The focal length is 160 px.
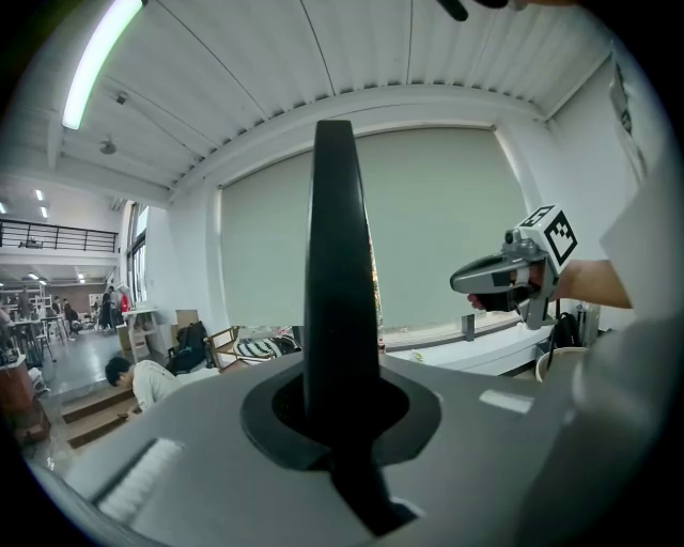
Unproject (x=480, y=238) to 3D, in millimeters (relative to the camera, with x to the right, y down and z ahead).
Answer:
(1273, -292, 1173)

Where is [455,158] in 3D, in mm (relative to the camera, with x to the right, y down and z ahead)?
(1151, -1118, 1199)

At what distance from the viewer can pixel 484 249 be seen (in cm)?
116.5

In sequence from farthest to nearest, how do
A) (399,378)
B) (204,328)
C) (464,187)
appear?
(204,328)
(464,187)
(399,378)

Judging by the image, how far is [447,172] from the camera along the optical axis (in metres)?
1.23

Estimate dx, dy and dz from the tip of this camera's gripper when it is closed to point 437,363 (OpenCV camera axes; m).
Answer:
(0.765, 0.684, 0.946)

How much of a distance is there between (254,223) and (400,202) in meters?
1.51

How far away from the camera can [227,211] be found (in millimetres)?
1731

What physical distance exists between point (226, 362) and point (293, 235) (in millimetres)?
1666

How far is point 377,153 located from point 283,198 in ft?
3.47

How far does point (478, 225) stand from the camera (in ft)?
3.86

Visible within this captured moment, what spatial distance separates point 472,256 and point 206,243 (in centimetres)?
278.1

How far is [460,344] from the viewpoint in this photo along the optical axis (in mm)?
1223

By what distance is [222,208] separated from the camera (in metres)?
1.75

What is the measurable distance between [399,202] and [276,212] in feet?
4.01

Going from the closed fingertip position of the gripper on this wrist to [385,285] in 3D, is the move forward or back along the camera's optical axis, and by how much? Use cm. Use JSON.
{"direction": "forward", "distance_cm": 124.5}

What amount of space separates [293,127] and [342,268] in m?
1.98

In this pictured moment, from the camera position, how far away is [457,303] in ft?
3.99

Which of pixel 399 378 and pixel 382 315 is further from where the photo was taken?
pixel 382 315

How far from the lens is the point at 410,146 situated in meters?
1.29

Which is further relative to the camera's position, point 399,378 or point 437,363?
point 437,363

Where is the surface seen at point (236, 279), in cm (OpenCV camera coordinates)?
(-119.5, 9.9, 168.3)

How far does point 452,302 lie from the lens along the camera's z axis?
1227 millimetres

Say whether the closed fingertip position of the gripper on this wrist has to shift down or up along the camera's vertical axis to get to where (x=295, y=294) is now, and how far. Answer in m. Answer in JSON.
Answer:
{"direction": "down", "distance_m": 0.175}

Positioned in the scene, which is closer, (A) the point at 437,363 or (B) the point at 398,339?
(A) the point at 437,363

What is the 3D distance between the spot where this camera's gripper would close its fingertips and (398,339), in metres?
1.58

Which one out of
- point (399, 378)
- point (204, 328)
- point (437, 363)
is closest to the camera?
point (399, 378)
